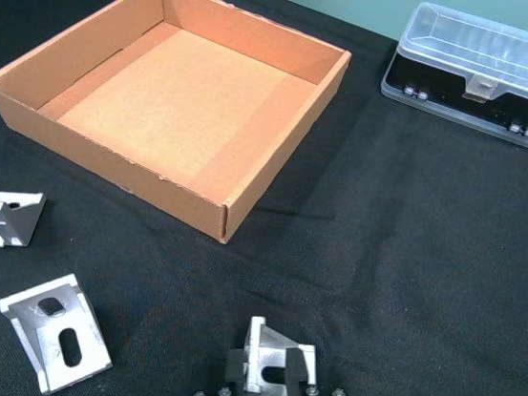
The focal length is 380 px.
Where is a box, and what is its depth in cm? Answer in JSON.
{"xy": [468, 69], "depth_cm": 30.5}
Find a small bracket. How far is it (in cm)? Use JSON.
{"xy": [3, 219], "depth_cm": 20.9}
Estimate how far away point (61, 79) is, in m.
0.309
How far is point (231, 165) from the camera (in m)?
0.285
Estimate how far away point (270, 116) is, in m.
0.319
